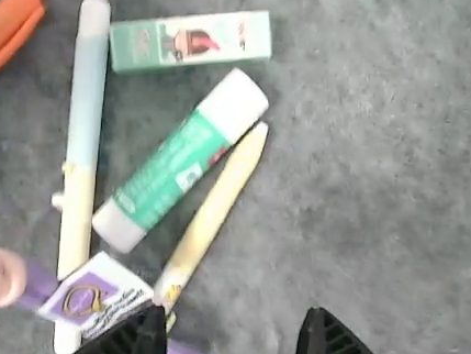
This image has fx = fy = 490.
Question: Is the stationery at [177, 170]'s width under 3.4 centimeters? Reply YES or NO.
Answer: YES

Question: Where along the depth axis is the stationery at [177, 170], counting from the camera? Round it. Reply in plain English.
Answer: 19 centimeters.

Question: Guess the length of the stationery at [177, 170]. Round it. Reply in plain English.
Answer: 8 centimeters, roughly.

